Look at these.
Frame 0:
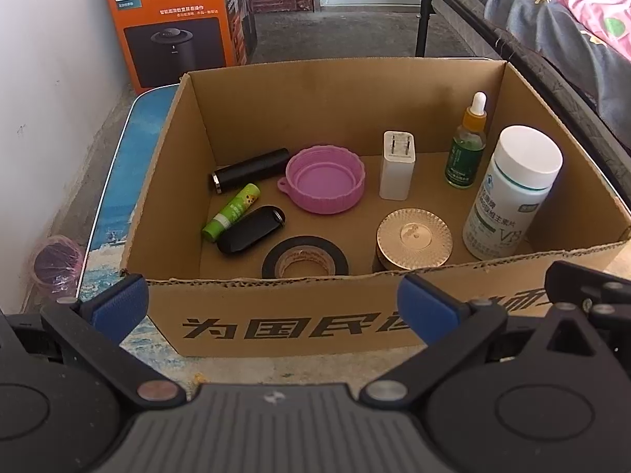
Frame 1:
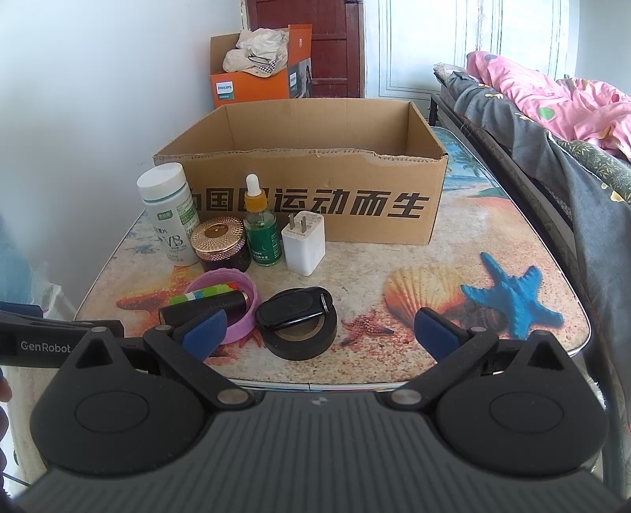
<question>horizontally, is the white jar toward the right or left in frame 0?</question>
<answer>right</answer>
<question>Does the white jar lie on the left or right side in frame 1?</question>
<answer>left</answer>
